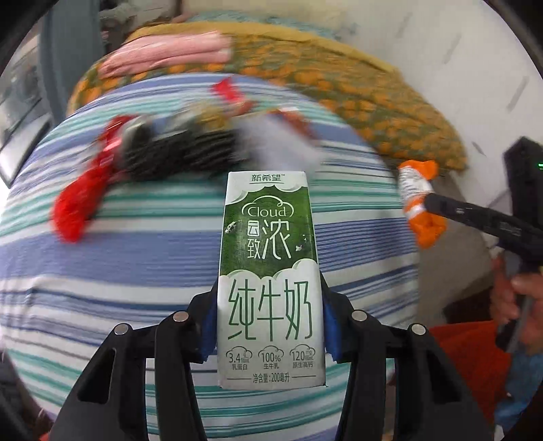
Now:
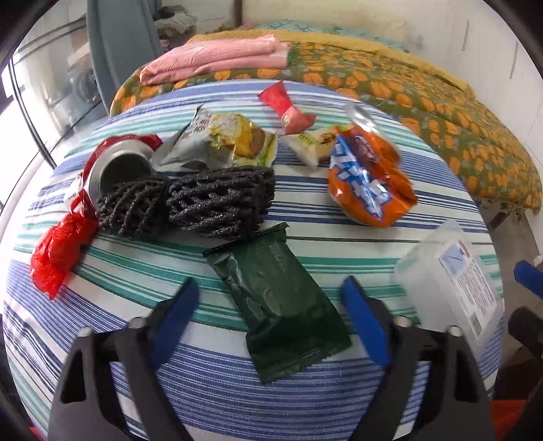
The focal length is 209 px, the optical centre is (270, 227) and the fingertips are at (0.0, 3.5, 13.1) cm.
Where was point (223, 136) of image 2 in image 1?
[207, 115]
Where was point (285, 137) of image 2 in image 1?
[236, 117]
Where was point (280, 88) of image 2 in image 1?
[230, 82]
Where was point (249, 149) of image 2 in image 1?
[221, 123]
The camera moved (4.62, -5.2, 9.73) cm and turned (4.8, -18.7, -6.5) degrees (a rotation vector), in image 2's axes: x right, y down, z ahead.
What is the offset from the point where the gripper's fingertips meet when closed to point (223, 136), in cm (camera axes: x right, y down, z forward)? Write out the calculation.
Same point in image 1: (207, 115)
Lens distortion: too large to triangulate
Depth ≈ 14.1 cm
Right of the camera ≈ -3.5 cm
Down from the camera ≈ -6.7 cm
Offset = (right, down, depth) − fingertips = (-3.5, -6.7, 14.1) − (0.0, 3.5, 13.1) = (-3.5, -10.2, 1.0) cm
Between the fingers? no
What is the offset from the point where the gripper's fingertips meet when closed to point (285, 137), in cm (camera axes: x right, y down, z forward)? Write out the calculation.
Same point in image 1: (236, 117)
Lens distortion: too large to triangulate
Depth ≈ 17.1 cm
Right of the camera ≈ 1.3 cm
Down from the camera ≈ -7.9 cm
Offset = (right, down, depth) − fingertips = (1.3, -7.9, 17.1) − (0.0, 3.5, 13.1) = (1.3, -11.4, 4.0) cm
Between the fingers? no
